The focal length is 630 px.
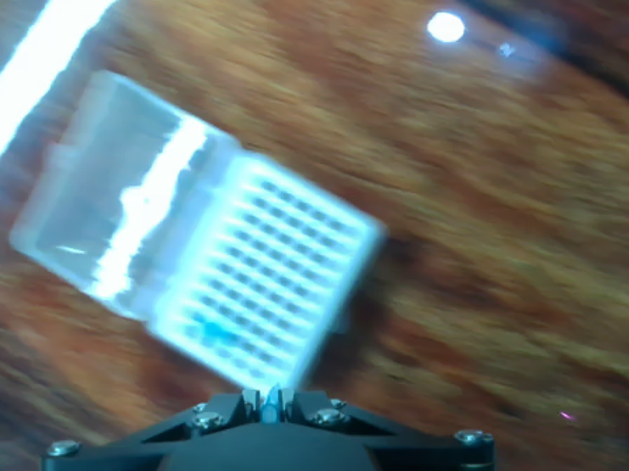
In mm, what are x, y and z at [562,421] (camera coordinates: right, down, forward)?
(155, 116, 410)

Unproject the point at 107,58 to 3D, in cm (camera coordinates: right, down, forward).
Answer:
(-13.3, -11.4, 40.0)

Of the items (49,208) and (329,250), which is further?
(49,208)

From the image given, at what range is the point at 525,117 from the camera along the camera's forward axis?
1.334 feet

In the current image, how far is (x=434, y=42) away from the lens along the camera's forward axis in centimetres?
40.5

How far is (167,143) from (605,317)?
297mm

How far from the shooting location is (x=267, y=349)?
34.9cm

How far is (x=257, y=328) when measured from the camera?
349mm

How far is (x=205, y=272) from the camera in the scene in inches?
13.73

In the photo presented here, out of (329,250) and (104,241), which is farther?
(104,241)

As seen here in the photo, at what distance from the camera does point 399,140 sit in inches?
15.96

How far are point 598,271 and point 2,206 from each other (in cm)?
38.2

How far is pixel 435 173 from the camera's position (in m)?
0.406

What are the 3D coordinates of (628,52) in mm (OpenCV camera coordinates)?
(195, -114, 407)

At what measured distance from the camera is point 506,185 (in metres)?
0.407

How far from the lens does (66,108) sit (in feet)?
1.314

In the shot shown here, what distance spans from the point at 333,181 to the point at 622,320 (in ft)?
0.656

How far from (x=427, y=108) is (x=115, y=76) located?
20.0 centimetres

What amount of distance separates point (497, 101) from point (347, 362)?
0.190 metres

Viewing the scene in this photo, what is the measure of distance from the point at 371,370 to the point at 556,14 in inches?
9.93
